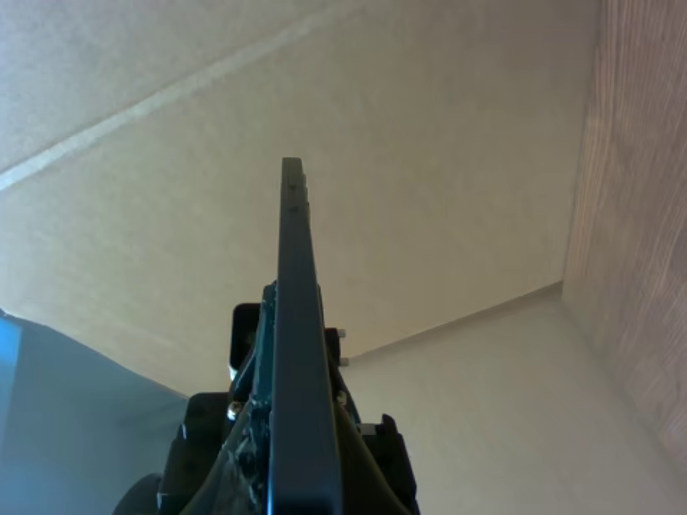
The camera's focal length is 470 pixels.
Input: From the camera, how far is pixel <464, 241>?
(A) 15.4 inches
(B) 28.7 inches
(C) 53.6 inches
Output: (B) 28.7 inches
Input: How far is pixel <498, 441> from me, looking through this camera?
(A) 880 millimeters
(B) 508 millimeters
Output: (A) 880 millimeters
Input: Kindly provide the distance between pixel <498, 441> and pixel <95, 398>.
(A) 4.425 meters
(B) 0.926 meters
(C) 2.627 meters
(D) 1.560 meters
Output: (C) 2.627 meters
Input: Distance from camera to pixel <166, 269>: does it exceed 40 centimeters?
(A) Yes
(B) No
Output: (A) Yes
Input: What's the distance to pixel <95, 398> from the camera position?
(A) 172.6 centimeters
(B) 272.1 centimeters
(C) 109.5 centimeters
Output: (B) 272.1 centimeters
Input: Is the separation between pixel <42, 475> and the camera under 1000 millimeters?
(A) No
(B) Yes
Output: (A) No
